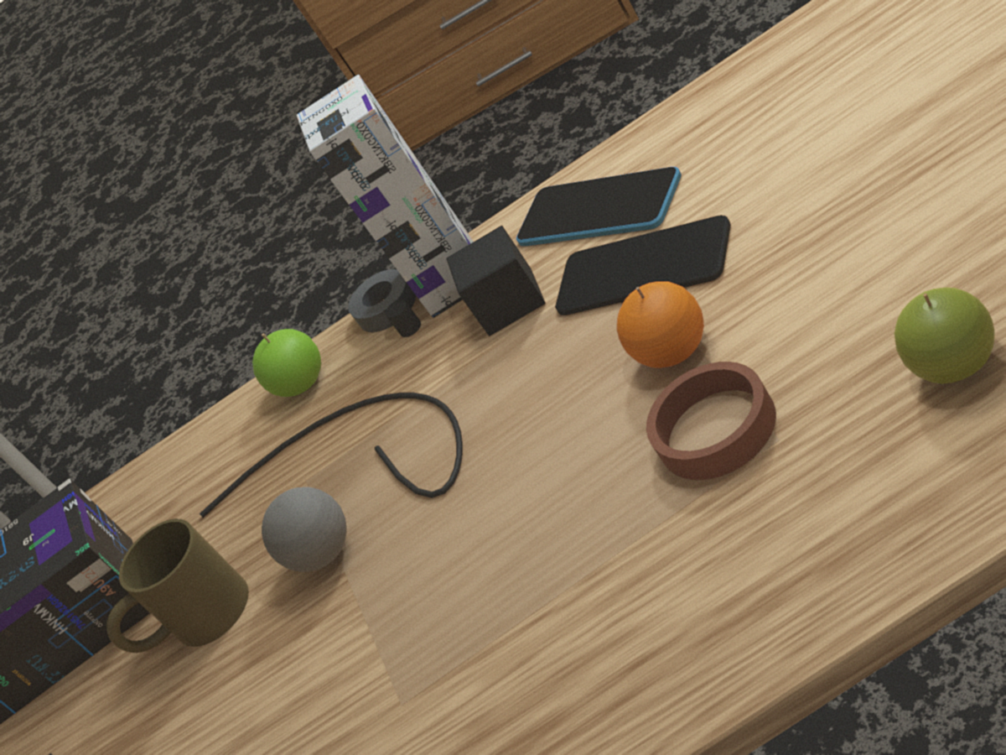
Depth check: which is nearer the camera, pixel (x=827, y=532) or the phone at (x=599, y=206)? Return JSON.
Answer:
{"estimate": "pixel (x=827, y=532)"}
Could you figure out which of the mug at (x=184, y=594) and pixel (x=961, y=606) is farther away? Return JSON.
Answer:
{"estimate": "mug at (x=184, y=594)"}
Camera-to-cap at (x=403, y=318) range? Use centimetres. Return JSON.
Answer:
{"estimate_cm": 144.1}
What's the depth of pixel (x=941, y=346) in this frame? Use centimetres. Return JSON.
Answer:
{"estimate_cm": 106.3}
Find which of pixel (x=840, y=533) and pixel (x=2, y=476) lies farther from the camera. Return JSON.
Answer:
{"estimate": "pixel (x=2, y=476)"}
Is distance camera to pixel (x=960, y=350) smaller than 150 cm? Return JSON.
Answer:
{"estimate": true}
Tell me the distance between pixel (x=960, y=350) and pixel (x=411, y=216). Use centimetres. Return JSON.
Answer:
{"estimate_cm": 51.4}
